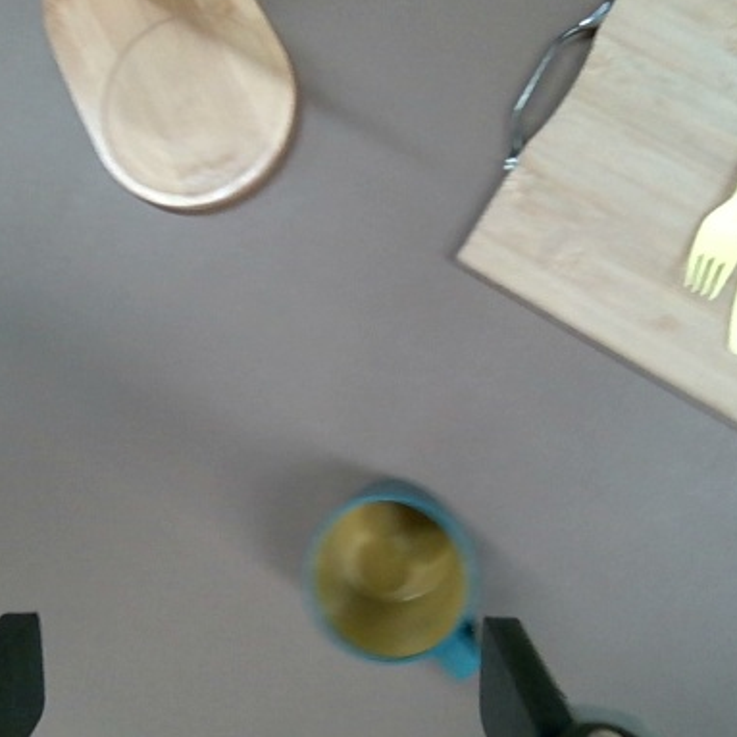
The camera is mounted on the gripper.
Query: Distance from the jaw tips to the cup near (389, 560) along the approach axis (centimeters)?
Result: 28.3 cm
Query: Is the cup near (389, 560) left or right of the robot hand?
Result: Right
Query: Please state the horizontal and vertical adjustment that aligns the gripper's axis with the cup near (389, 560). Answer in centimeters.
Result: Right: 5.9 cm, down: 7.4 cm
